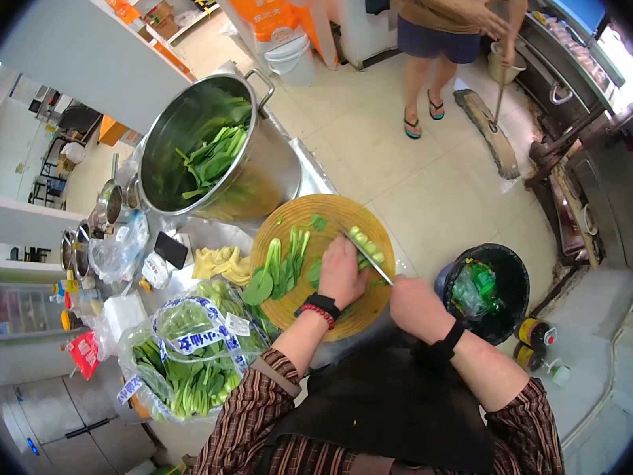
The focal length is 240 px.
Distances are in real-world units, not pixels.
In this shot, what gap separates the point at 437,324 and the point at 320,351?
0.388 meters

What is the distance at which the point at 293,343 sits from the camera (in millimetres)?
376

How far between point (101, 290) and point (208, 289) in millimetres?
882

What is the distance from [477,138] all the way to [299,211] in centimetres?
140.5

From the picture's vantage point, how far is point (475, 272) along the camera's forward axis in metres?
1.033

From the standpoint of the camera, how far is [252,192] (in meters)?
0.600

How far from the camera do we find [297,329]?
1.287ft

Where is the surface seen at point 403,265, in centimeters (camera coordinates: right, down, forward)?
(49.7, 15.8, 132.1)

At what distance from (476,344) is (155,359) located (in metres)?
0.757

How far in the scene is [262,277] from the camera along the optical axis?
563 mm

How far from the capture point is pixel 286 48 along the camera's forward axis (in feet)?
3.919

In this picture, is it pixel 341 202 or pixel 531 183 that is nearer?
pixel 341 202

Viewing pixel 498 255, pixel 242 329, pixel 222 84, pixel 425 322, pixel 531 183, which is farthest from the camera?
pixel 531 183

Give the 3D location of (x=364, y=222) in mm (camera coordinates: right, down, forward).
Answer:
(107, -33, 531)

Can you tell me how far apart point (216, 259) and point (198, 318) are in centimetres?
17.6

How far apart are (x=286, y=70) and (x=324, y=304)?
5.211 feet

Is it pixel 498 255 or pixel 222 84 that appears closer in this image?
pixel 222 84

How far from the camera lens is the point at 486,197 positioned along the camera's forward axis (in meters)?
1.238

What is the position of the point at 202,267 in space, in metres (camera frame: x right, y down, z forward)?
(-0.345, 0.088, 0.675)

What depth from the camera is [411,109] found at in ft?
4.183

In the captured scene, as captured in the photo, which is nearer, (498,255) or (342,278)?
(342,278)

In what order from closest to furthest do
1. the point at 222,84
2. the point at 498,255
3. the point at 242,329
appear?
the point at 242,329 → the point at 222,84 → the point at 498,255

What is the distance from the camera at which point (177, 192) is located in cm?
61.1
